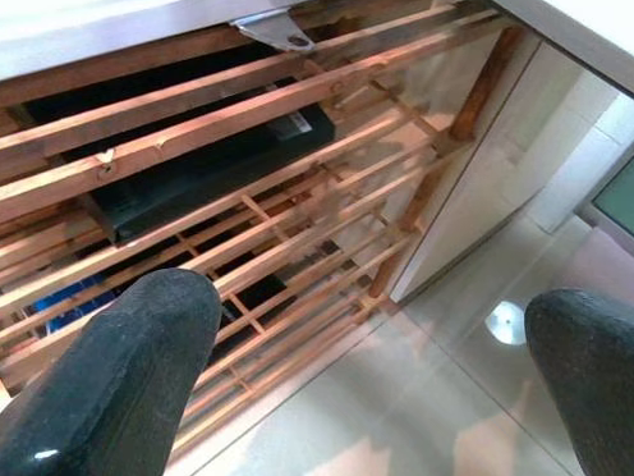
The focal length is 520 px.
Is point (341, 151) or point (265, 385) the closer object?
point (341, 151)

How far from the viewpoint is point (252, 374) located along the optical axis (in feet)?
2.878

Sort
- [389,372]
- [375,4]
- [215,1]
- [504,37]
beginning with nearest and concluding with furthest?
[215,1]
[375,4]
[504,37]
[389,372]

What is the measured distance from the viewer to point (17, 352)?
380 mm

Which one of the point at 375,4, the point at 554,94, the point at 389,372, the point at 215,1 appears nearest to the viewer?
the point at 215,1

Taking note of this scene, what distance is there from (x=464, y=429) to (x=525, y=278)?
40.7 centimetres

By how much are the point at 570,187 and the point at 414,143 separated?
2.194ft

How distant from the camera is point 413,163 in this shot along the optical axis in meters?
0.663

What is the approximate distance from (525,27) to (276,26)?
17.4cm

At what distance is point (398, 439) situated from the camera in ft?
2.848

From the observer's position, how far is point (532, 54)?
554mm

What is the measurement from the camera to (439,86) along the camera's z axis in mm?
623

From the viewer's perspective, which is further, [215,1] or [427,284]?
[427,284]

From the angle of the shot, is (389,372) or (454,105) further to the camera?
(389,372)

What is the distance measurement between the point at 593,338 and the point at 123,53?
0.300m

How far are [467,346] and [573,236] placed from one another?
490mm

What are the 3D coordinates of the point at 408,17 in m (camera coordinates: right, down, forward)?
(0.074, -0.177, 0.418)

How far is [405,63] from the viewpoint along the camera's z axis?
1.340 feet

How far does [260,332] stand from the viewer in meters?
0.658

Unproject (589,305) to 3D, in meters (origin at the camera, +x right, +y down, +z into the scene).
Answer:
(0.047, 0.011, 0.086)

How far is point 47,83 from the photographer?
284 millimetres

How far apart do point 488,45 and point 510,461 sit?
69.4 cm

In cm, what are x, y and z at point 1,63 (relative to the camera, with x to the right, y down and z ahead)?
(-15.3, -8.5, 25.7)
